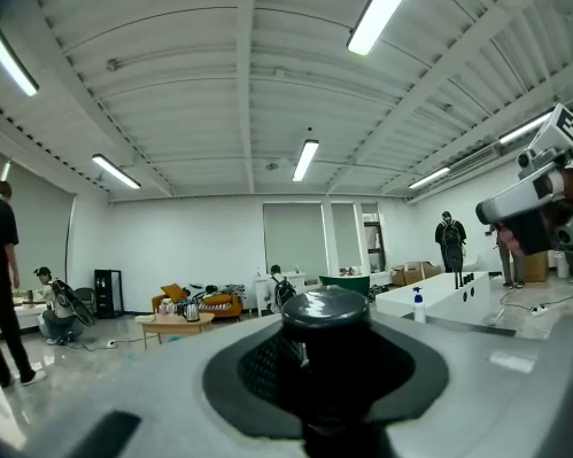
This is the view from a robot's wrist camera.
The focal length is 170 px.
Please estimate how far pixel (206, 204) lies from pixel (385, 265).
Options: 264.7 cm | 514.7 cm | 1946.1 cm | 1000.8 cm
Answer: 514.7 cm
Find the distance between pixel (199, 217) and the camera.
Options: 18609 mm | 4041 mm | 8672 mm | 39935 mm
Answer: 4041 mm
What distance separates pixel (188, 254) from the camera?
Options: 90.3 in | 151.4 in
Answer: 151.4 in
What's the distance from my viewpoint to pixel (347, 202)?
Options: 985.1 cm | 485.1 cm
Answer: 485.1 cm
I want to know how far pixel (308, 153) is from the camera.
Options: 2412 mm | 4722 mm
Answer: 2412 mm
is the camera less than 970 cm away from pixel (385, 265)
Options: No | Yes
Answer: Yes
